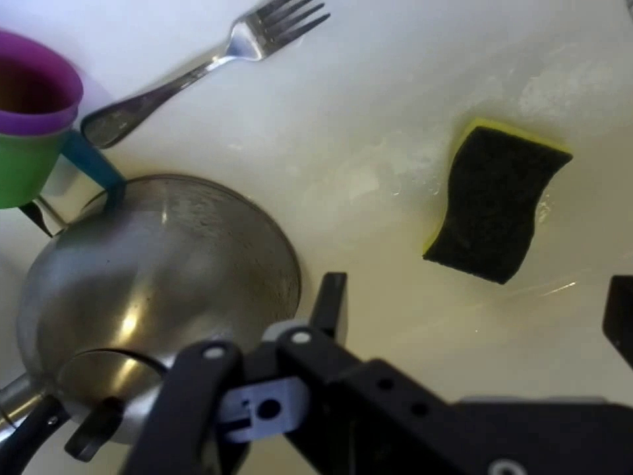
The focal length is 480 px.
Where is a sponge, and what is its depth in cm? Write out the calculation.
Pixel: (508, 162)
Opposite edges: (448, 185), (534, 218)
Apparent span = √((534 - 448)² + (218 - 185)²) = 92 px
Physical span ≈ 6.7 cm
Distance = focal length × physical span / apparent span = 480 × 6.7 / 92 = 35.0 cm
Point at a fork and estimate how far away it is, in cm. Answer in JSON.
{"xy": [267, 28], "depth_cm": 30.5}
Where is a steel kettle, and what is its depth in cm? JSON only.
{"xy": [167, 272], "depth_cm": 30.7}
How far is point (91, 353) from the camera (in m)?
0.29
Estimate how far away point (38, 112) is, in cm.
31.6
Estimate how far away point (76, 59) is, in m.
0.32
